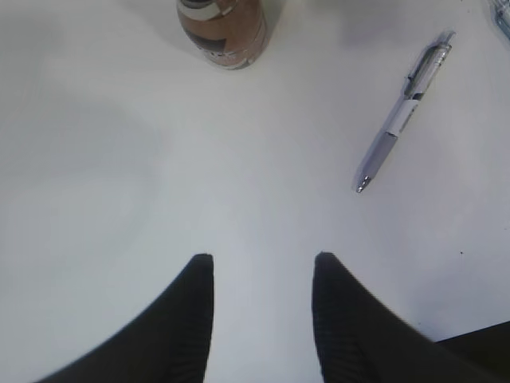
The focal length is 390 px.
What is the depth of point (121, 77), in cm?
35.5
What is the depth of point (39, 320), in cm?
38.4
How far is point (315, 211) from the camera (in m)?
0.347
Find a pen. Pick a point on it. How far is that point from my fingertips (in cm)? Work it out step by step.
Where the fingertips would meet: at (262, 281), depth ~ 12.0 cm
Pen: at (420, 80), depth ~ 32.2 cm
Forward = object depth - fingertip depth = 32.2 - 12.0 = 20.2 cm
Right of the fingertips ~ 13.2 cm
Down from the fingertips ~ -11.2 cm
Straight-line distance = sqrt(forward**2 + right**2 + down**2) = sqrt(20.2**2 + 13.2**2 + (-11.2)**2) = 26.6 cm
